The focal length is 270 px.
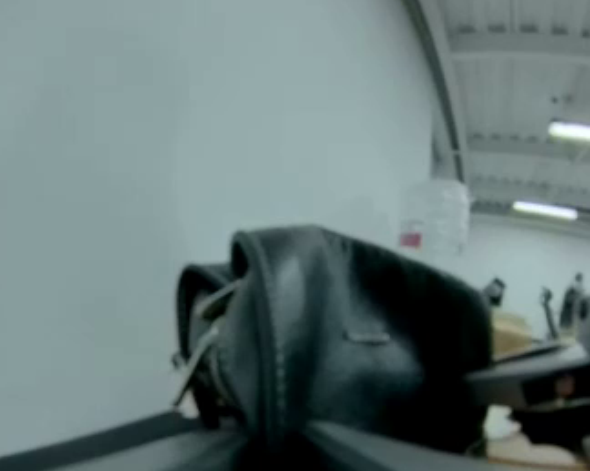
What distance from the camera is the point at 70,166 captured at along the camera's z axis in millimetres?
286

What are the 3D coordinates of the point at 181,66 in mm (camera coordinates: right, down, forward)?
(-178, -285, 409)

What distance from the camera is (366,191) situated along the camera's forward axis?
1.060 metres

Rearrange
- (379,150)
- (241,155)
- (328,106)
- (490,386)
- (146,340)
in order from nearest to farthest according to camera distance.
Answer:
(490,386), (146,340), (241,155), (328,106), (379,150)

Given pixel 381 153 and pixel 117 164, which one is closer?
pixel 117 164

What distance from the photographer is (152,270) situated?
15.13 inches

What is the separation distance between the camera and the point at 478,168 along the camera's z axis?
13.756 ft

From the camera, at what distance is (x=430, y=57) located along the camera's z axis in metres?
2.086

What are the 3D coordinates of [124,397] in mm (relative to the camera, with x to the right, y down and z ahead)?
(-266, 245, 331)

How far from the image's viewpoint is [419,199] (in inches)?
39.49

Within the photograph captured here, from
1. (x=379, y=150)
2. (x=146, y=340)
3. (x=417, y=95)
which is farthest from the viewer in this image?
(x=417, y=95)

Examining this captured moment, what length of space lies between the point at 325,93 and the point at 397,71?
2.881 feet

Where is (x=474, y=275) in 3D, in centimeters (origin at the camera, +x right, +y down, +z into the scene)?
(354.3, 66.9, 492.1)

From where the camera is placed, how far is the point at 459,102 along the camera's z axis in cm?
243.5

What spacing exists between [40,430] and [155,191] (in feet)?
1.267

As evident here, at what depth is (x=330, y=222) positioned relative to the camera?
2.742 ft

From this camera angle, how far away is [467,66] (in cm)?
215.8

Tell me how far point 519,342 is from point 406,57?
3836 millimetres

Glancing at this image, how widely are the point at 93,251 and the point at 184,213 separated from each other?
0.516 feet

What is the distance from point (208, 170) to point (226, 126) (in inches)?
3.76

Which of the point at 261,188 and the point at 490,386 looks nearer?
the point at 490,386

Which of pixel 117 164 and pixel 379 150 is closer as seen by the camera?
pixel 117 164

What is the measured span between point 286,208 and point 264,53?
0.352 metres
